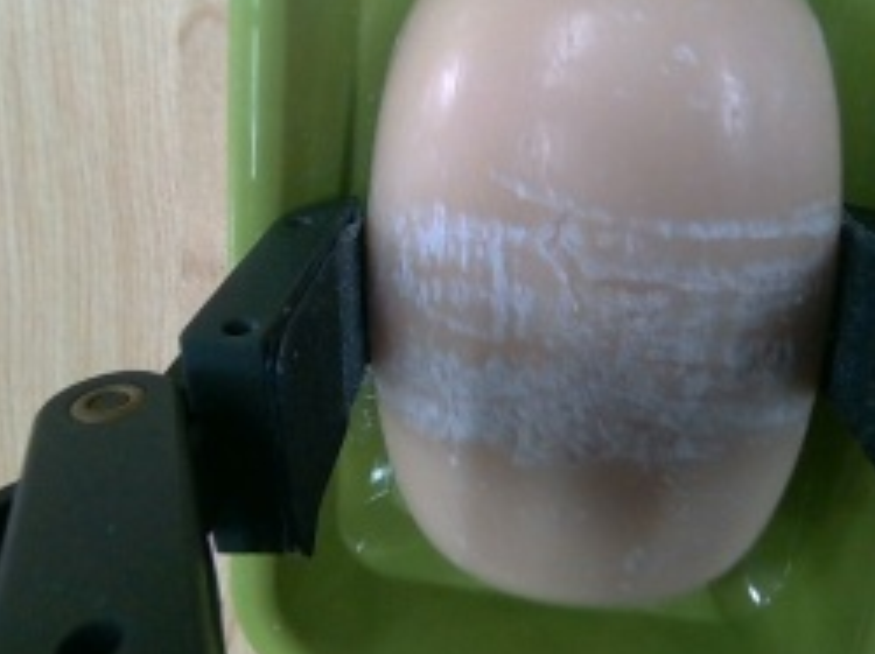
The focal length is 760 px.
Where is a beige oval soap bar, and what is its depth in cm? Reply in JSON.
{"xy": [607, 197], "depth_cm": 7.1}
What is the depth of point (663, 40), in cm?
7.0
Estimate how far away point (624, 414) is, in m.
0.08
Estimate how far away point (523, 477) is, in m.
0.08
